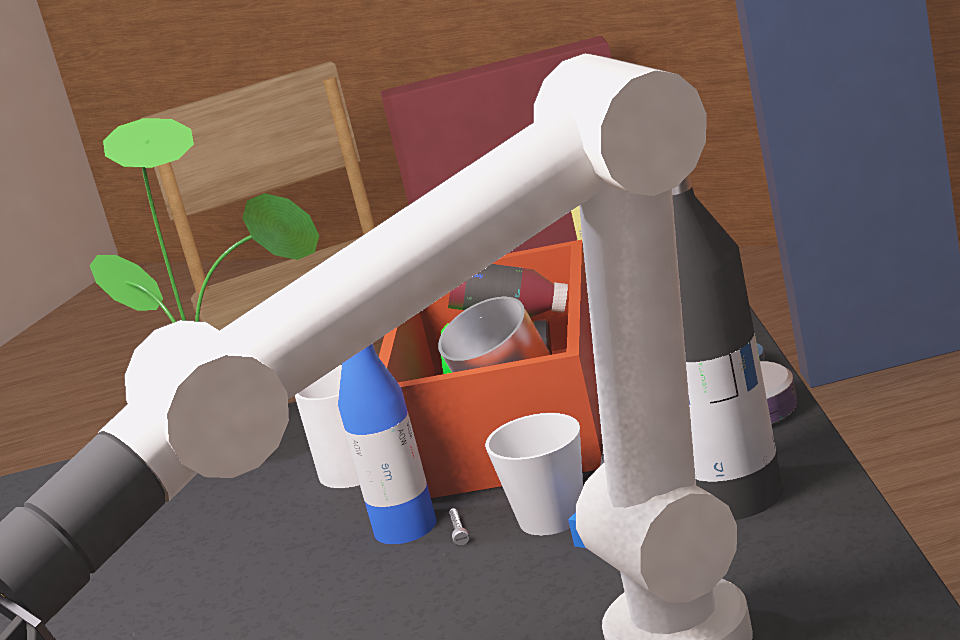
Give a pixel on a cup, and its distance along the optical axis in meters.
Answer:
(541, 477), 1.635 meters

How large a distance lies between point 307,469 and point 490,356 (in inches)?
11.10

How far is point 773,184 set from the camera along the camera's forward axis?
3755 mm

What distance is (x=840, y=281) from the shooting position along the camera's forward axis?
3827 millimetres

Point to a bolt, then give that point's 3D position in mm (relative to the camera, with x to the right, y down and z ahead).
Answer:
[458, 531], at (-19, 191, 1679)

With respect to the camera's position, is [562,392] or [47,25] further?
[47,25]

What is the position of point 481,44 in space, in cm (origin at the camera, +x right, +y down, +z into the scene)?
(0.4, -71.4, 481.4)

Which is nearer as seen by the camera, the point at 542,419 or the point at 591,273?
the point at 591,273

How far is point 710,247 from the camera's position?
153.6 cm

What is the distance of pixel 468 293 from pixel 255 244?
364.7 centimetres

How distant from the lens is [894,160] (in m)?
3.744

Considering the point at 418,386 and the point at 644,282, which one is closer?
the point at 644,282

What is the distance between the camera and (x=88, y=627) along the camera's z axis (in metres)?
1.702

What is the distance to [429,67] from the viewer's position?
4918 millimetres

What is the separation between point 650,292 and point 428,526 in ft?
1.586

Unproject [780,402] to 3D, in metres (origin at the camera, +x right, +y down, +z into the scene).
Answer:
(0.283, 0.078, 1.751)

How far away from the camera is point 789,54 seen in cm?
364.1

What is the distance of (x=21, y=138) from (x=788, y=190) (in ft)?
8.386

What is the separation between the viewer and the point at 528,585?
1.595 m
